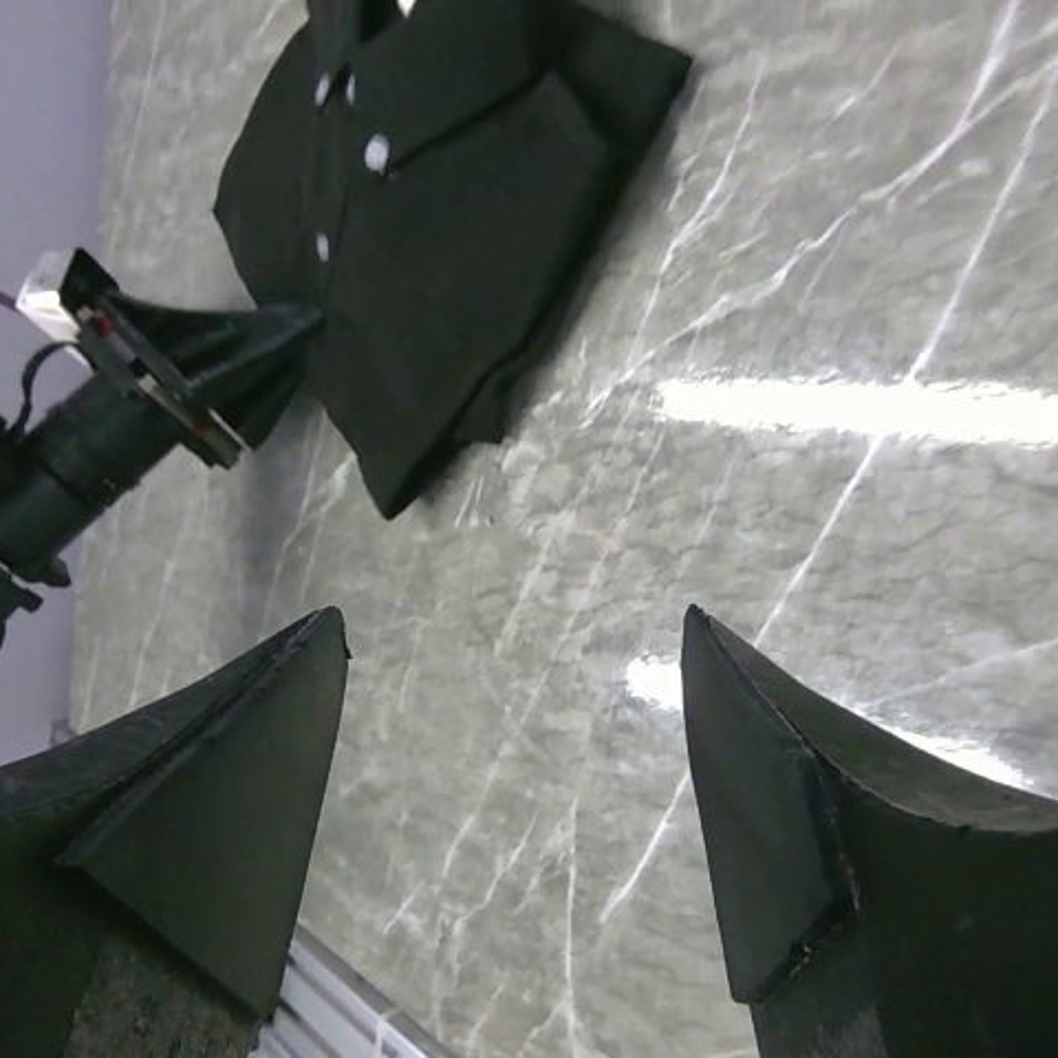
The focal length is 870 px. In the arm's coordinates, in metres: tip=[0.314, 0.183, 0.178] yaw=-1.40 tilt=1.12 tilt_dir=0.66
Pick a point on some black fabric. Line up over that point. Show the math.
Black fabric: at (519, 111)
Spot straight below the gripper: (903, 601)
Error right in the picture ≈ -0.131 m
Error up in the picture ≈ 0.190 m
Picture right, in the arm's axes = (cos(yaw), sin(yaw)) = (cos(-1.40), sin(-1.40)) = (0.170, -0.985)
Picture up, in the arm's axes = (-sin(yaw), cos(yaw)) = (0.985, 0.170)
Move = error right × picture right + error up × picture up = -0.131 × (0.170, -0.985) + 0.190 × (0.985, 0.170) = (0.165, 0.161) m
New position = tip + move = (0.314, 0.183) + (0.165, 0.161) = (0.479, 0.344) m
Distance to move = √(0.165² + 0.161²) = 0.231 m
Lined up already (within 0.02 m)? 0.231 ≥ 0.02, so no
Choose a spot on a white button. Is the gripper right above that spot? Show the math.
White button: at (378, 153)
Spot straight below the gripper: (903, 601)
Error right in the picture ≈ -0.212 m
Error up in the picture ≈ 0.198 m
Picture right, in the arm's axes = (cos(yaw), sin(yaw)) = (cos(-1.40), sin(-1.40)) = (0.170, -0.985)
Picture up, in the arm's axes = (-sin(yaw), cos(yaw)) = (0.985, 0.170)
Move = error right × picture right + error up × picture up = -0.212 × (0.170, -0.985) + 0.198 × (0.985, 0.170) = (0.159, 0.242) m
New position = tip + move = (0.314, 0.183) + (0.159, 0.242) = (0.473, 0.425) m
Distance to move = √(0.159² + 0.242²) = 0.290 m
Lined up (within 0.02 m)? 0.290 ≥ 0.02, so no
